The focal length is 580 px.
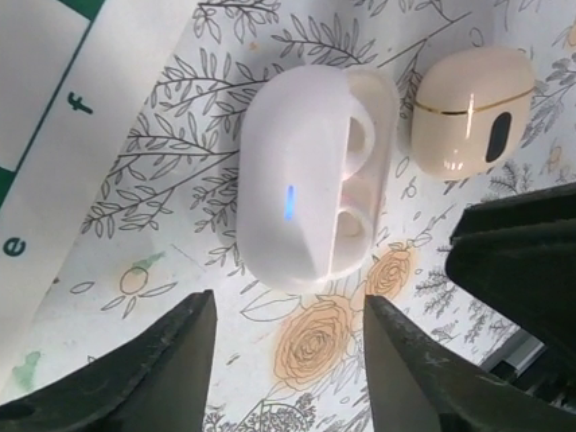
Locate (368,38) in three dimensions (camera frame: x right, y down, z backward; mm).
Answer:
(25, -55, -181)

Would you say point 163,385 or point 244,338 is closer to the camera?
point 163,385

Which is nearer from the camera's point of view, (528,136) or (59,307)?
(59,307)

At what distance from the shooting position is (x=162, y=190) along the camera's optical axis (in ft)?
0.510

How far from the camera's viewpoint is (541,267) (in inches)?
5.27

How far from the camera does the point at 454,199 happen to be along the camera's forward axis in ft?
0.814

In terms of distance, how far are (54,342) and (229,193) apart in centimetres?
6.3

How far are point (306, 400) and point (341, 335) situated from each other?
1.21 inches

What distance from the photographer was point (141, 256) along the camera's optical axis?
6.29 inches

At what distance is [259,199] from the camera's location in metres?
0.159

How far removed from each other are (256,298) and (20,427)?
0.430 feet

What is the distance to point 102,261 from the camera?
0.153 metres

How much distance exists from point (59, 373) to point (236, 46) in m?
0.100

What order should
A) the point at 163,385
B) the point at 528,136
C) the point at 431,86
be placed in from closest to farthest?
the point at 163,385, the point at 431,86, the point at 528,136

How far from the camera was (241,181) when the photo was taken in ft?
0.534

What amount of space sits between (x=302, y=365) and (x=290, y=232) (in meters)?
0.086

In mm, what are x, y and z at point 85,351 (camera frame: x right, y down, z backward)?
(-56, 38, -160)

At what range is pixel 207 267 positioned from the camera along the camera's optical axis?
0.578ft

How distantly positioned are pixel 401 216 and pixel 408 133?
0.113 feet

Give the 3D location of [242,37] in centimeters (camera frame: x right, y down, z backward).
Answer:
(-1.2, -4.7, -15.3)

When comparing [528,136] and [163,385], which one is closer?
[163,385]

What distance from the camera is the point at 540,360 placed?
1.256 feet

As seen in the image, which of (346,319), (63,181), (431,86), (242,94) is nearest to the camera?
(63,181)
